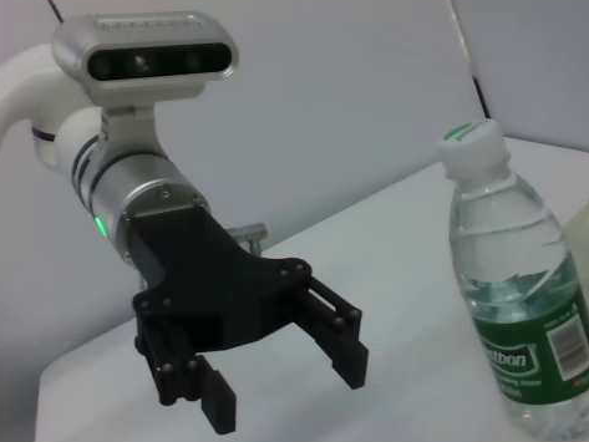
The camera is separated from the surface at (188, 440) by 56.6 centimeters.
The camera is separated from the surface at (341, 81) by 86.3 centimeters.
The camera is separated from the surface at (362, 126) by 88.2 centimeters.
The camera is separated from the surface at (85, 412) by 67.9 centimeters.
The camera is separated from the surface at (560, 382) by 38.9 centimeters.
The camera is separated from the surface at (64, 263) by 82.8 centimeters.
